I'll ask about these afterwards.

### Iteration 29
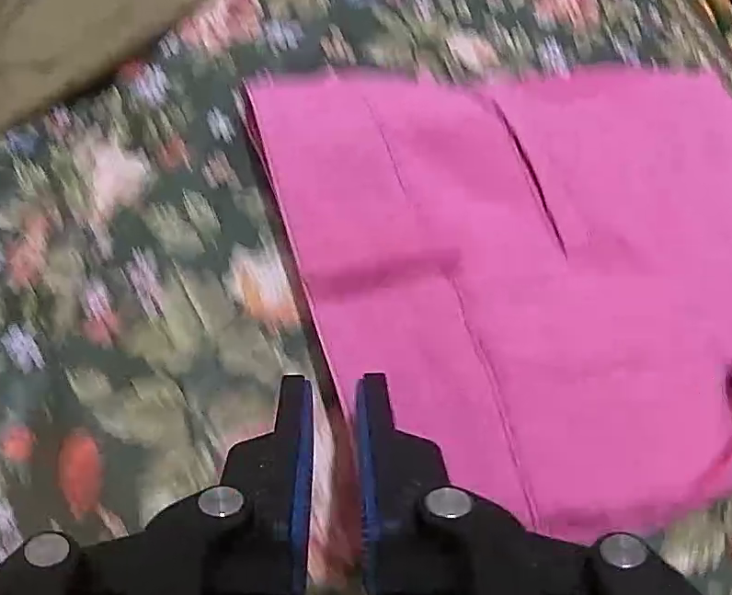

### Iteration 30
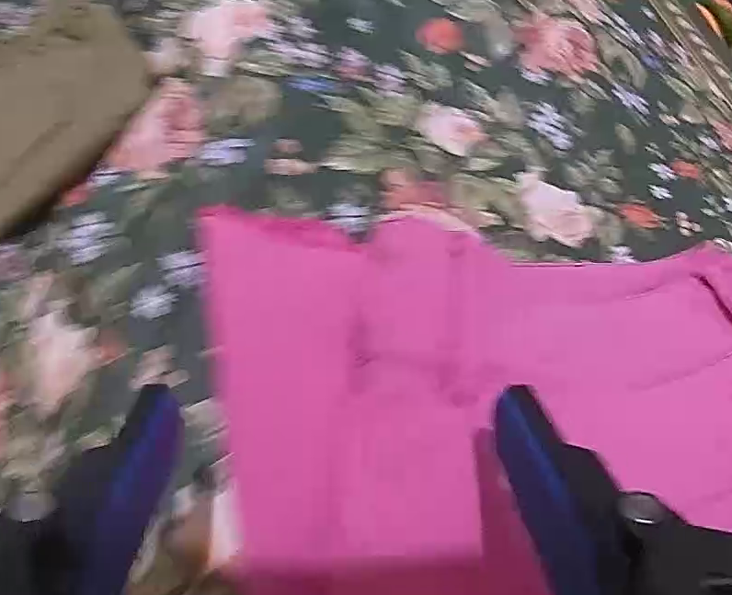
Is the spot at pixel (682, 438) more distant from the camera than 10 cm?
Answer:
yep
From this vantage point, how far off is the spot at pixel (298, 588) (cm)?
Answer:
14.3 cm
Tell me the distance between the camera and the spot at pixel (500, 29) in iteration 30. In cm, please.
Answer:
32.1 cm
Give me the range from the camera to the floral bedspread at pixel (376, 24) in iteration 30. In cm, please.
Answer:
31.2 cm
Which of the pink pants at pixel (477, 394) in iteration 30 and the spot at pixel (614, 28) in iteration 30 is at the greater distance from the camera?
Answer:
the spot at pixel (614, 28) in iteration 30
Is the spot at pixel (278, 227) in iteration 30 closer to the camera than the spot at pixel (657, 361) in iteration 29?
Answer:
nope
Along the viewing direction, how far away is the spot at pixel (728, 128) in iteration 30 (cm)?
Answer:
34.3 cm
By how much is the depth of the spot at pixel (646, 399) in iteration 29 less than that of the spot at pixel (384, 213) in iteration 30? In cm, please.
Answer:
9.2 cm
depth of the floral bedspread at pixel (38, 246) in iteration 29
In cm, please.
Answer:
26.1 cm
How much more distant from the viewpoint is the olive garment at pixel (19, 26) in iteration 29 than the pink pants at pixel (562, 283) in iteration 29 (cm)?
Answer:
15.7 cm
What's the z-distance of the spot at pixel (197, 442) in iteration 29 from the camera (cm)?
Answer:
16.4 cm
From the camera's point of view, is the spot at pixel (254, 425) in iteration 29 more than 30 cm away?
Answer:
nope
